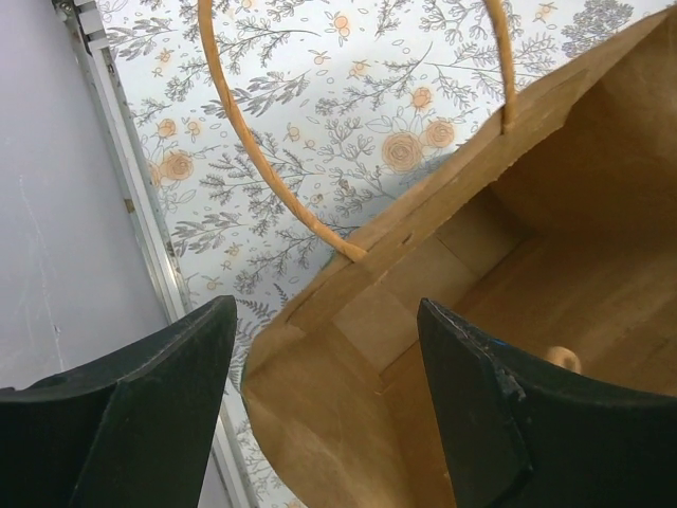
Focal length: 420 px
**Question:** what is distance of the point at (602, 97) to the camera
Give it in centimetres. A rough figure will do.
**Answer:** The point at (602, 97) sits about 19 centimetres away.

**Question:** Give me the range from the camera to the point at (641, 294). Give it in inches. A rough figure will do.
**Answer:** Roughly 8 inches.

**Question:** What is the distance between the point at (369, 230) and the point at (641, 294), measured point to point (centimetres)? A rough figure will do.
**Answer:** Close to 15 centimetres.

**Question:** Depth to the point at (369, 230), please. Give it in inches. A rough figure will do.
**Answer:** 6 inches.

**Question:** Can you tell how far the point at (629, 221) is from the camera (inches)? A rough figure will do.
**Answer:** Approximately 10 inches.

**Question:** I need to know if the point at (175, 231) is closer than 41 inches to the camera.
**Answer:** Yes

